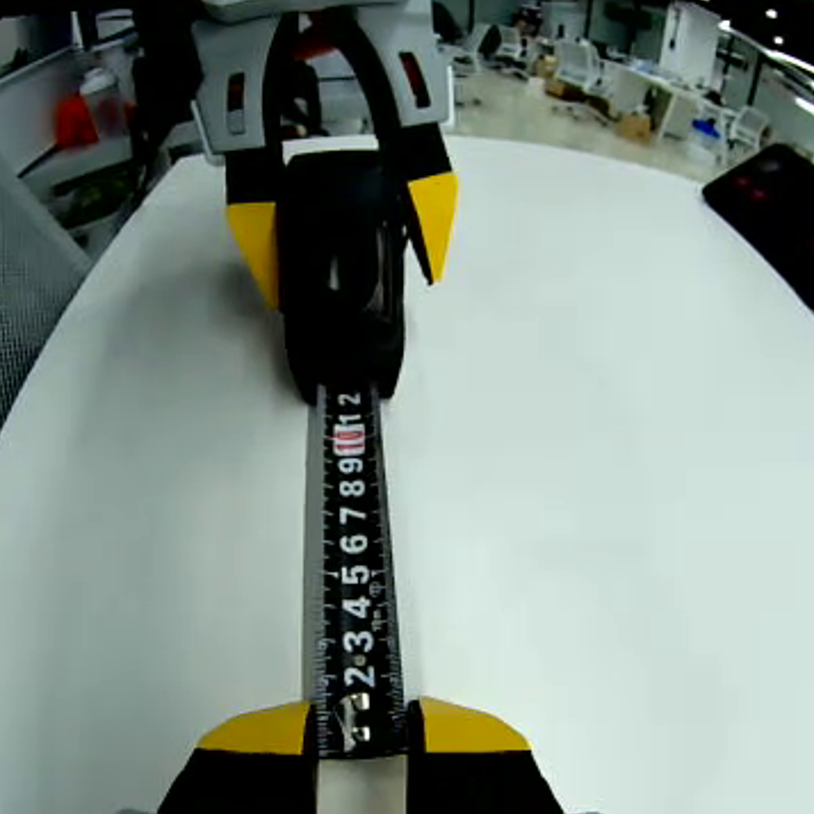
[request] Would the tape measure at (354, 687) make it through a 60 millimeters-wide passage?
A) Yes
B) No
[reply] A
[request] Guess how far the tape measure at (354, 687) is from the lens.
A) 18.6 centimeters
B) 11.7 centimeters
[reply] B
